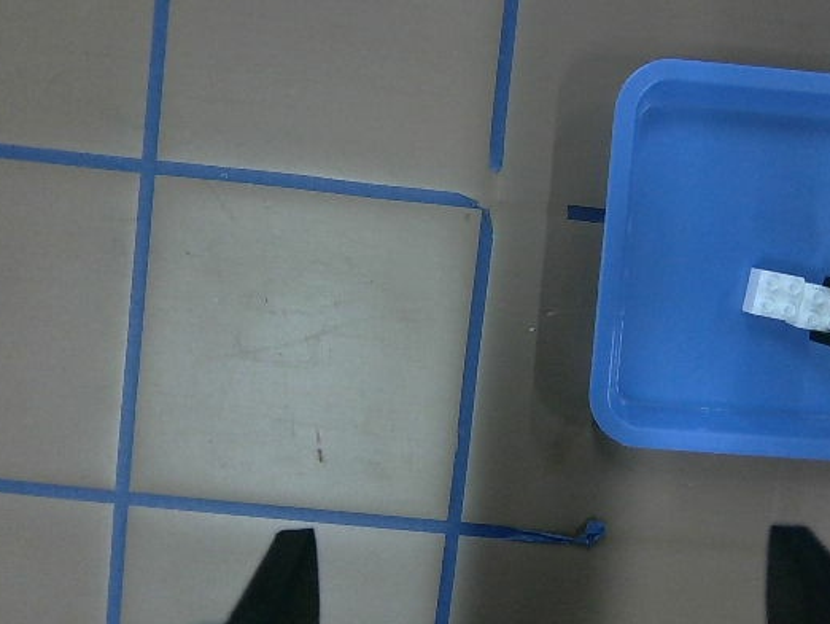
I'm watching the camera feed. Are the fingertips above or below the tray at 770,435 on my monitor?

below

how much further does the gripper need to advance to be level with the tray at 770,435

approximately 13.9 in

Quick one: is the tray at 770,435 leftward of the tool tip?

no

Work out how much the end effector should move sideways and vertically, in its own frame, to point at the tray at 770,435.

right: 7.2 in, down: 3.9 in

